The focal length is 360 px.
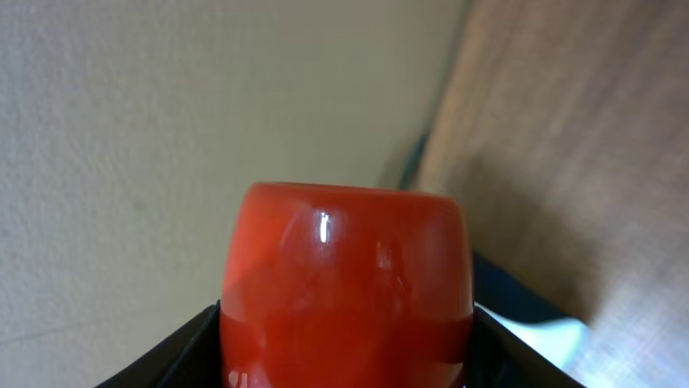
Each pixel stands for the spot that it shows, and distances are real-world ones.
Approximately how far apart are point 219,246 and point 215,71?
11.3 cm

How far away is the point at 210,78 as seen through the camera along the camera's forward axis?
0.18m

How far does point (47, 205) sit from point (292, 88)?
13.7 cm

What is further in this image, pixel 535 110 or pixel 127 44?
pixel 535 110

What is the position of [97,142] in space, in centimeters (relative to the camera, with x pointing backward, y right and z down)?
(-17.1, -11.8, -2.5)

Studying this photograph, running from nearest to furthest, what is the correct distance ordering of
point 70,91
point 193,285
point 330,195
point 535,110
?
1. point 330,195
2. point 70,91
3. point 535,110
4. point 193,285

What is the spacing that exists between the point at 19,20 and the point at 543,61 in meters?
0.25

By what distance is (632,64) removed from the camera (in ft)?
0.56

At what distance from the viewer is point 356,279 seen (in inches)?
2.78

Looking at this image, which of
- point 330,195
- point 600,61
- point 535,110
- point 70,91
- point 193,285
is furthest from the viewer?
point 193,285

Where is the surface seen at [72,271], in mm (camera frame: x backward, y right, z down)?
(-196, -149, 42)

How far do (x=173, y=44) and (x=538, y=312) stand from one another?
239mm

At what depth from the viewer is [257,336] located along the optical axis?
0.241ft

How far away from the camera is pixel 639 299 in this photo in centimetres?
17.7

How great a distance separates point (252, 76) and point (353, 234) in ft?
0.49

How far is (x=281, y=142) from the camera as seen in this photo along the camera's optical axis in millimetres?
223

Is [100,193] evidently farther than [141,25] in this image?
Yes

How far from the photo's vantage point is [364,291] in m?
0.07

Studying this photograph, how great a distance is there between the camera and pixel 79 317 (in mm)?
212

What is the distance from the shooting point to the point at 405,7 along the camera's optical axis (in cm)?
22.2

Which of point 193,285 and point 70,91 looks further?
point 193,285

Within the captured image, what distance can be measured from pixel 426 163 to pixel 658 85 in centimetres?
15.2

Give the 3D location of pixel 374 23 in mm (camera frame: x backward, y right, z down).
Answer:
(-216, 18, -103)
